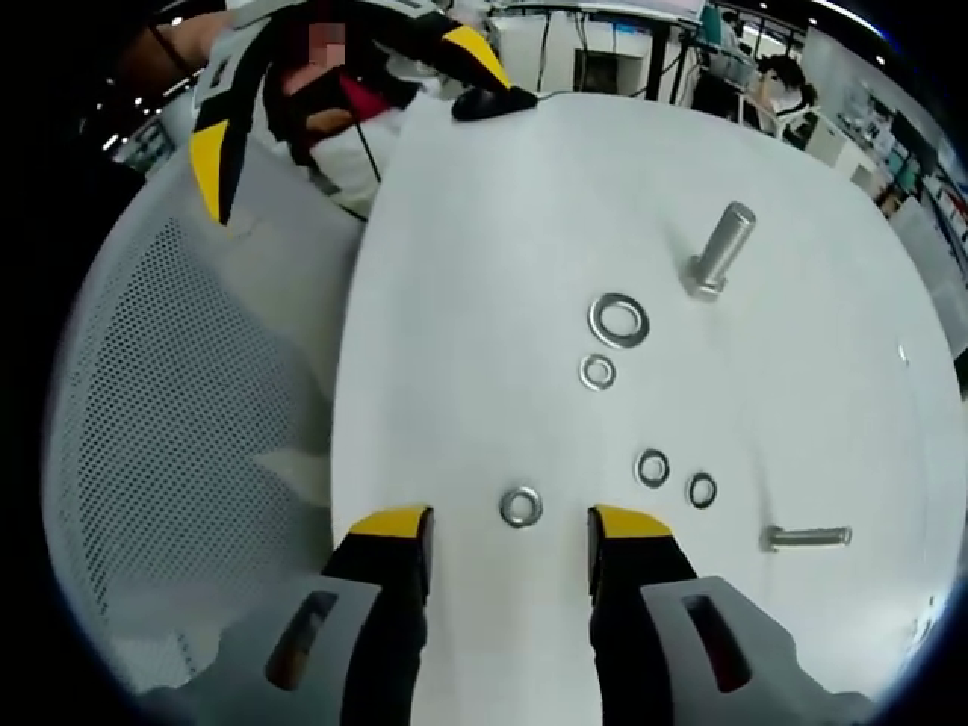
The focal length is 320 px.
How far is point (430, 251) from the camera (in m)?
0.198
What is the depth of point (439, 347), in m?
0.167
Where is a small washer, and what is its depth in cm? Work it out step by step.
Pixel: (522, 507)
Edges: (499, 507), (542, 507)
Span in pixels = 542 - 499 = 43 px
Real span ≈ 1.9 cm
Distance = focal length × real span / span in pixels = 320 × 1.9 / 43 = 14.1 cm
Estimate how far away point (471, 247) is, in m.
0.195
